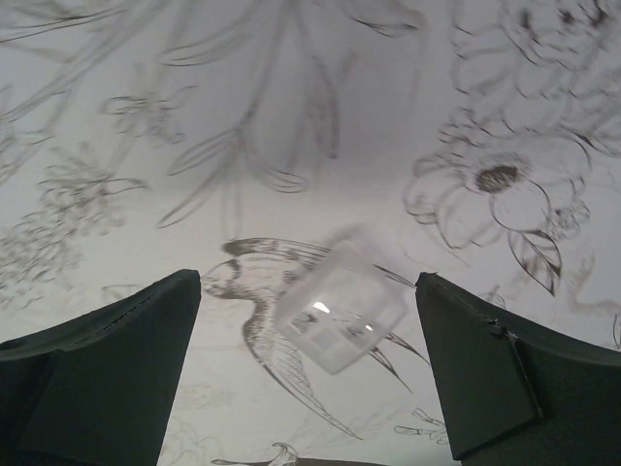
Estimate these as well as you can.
Q1. Which is closer: the point at column 349, row 117, the point at column 605, row 316?
A1. point at column 349, row 117

Q2. How far is the point at column 520, row 296 from where the picture was taken (m)? Leave out the unit.
A2. 0.222

Q3. Estimate the distance from the camera to the point at column 441, row 106. (in m) Leave out the unit.
A3. 0.189

Q4. Between the point at column 441, row 106 and the point at column 204, row 347, how far is it (m)? Leave out the unit.
A4. 0.186

Q5. Given 0.085 m, is the point at column 525, row 126 nearer the camera than that?
A5. No

Q6. Determine the distance from the point at column 349, row 117 to the point at column 246, row 111. (in m) Leave out the unit.
A6. 0.051

